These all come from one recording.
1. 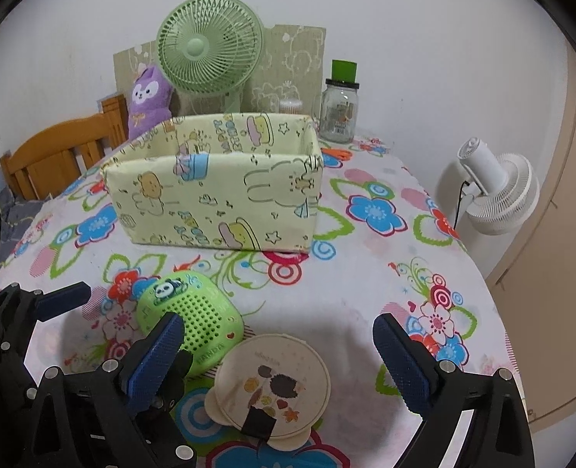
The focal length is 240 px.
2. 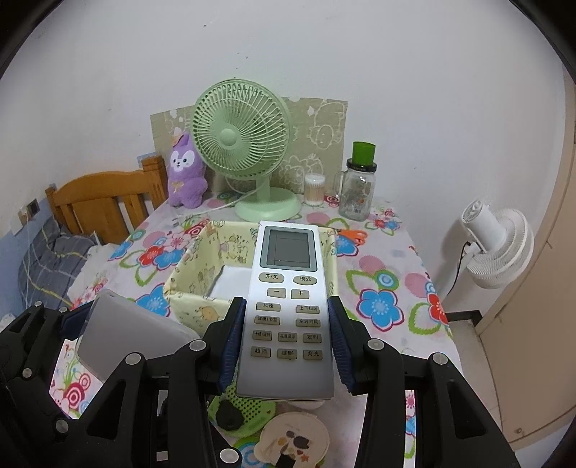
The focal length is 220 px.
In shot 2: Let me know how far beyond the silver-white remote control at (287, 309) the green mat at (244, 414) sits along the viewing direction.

83mm

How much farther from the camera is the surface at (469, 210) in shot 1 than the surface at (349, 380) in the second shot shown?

480mm

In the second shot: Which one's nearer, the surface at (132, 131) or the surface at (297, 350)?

The surface at (297, 350)

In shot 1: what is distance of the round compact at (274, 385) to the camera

126mm

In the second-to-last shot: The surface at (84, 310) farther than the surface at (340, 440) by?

51mm

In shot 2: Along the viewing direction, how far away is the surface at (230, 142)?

367mm

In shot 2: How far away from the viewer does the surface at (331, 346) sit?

97mm

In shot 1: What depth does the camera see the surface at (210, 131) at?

282mm

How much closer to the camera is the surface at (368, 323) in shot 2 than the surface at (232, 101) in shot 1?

150mm

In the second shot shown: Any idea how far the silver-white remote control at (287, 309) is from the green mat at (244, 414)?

182mm

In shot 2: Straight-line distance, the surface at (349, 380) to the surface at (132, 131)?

856mm

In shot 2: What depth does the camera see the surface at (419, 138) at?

499mm

